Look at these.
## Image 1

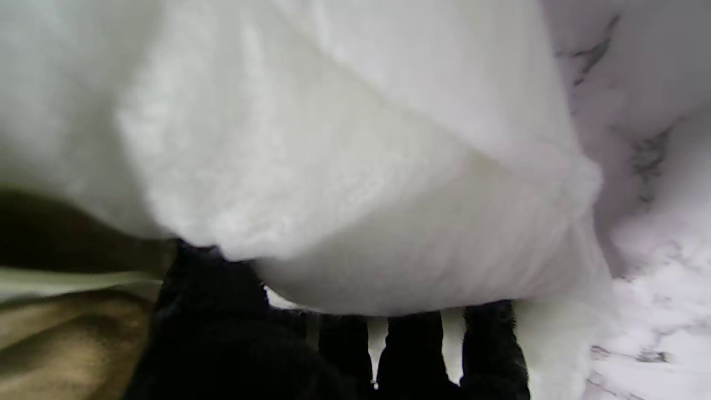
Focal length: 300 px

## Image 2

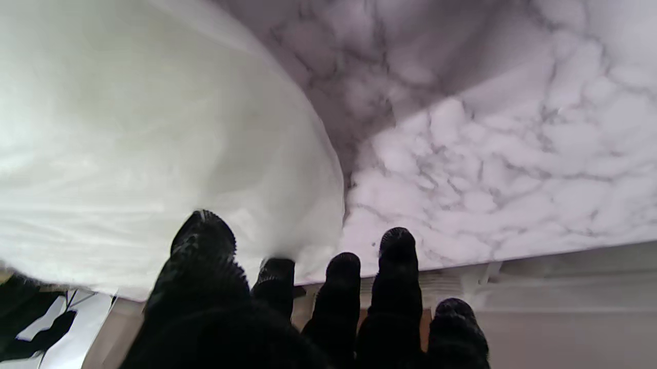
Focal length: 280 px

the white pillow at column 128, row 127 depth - 0.164m
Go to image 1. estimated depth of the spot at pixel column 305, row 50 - 0.076m
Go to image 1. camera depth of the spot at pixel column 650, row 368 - 0.149m
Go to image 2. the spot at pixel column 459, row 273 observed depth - 0.489m
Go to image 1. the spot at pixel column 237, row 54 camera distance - 0.073m
